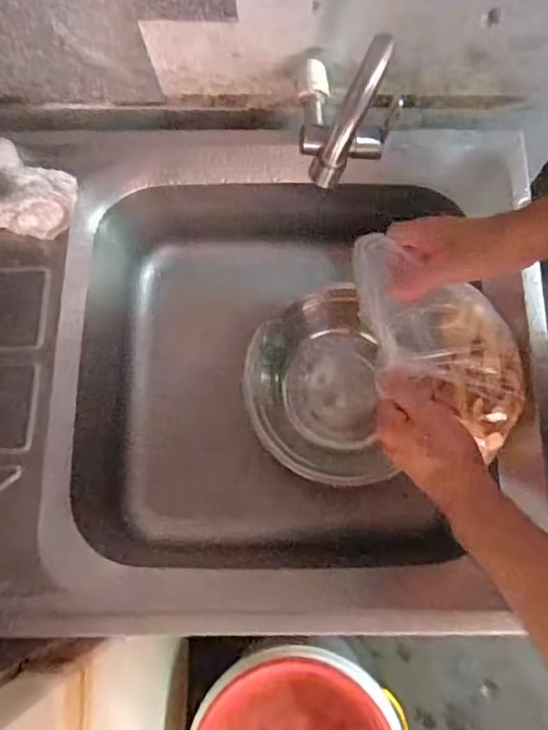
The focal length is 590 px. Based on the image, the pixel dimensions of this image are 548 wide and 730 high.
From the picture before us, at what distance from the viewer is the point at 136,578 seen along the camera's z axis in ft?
1.85

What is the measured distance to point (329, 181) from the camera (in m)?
0.39

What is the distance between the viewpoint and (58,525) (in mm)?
576

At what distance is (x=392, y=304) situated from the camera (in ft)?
1.76

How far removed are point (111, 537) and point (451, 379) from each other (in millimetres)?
417

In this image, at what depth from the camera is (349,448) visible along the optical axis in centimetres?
74.2

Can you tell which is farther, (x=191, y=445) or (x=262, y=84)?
(x=191, y=445)

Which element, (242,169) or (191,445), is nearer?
(242,169)

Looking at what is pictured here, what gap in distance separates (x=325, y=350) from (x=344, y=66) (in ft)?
1.11

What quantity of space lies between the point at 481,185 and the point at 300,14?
0.884 ft

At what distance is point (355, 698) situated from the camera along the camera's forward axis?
3.112 ft

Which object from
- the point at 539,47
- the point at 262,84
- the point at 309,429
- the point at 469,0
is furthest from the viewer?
the point at 309,429

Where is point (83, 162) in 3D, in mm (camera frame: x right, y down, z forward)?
(-210, -225, 648)

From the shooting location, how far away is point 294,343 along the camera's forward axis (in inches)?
29.79

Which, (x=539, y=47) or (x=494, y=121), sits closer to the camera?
(x=539, y=47)

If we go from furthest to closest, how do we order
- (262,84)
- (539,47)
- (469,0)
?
(262,84)
(539,47)
(469,0)

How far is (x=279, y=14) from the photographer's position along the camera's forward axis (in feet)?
1.67

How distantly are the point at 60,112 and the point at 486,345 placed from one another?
0.53 metres

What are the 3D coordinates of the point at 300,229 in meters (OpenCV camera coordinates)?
(0.035, -0.176, 0.754)

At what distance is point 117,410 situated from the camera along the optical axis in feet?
2.49

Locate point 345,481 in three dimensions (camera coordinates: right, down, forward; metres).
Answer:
(0.080, 0.128, 0.670)

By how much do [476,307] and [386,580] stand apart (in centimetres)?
26.6

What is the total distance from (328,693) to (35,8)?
0.98 meters
